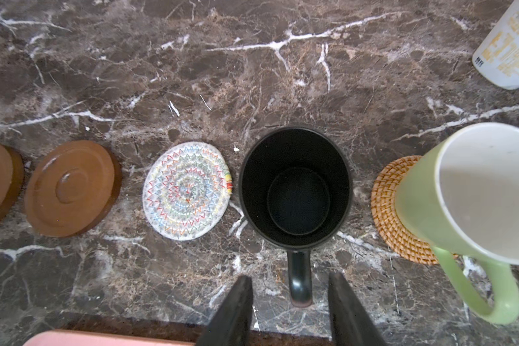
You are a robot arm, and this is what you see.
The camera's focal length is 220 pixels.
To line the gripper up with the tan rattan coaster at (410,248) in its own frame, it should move 12.2 centimeters to the right and 8.9 centimeters down.
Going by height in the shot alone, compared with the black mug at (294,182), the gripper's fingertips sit lower.
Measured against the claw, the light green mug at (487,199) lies right.
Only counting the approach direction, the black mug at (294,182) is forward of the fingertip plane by 15.1 centimeters.
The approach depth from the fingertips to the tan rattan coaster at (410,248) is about 10.4 centimeters.
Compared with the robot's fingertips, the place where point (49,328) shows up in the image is lower.
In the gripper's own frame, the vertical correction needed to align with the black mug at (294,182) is 4.5 centimeters down.
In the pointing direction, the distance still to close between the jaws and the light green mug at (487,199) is 9.4 centimeters.
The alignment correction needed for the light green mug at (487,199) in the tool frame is 16.7 centimeters to the right and 2.4 centimeters down.
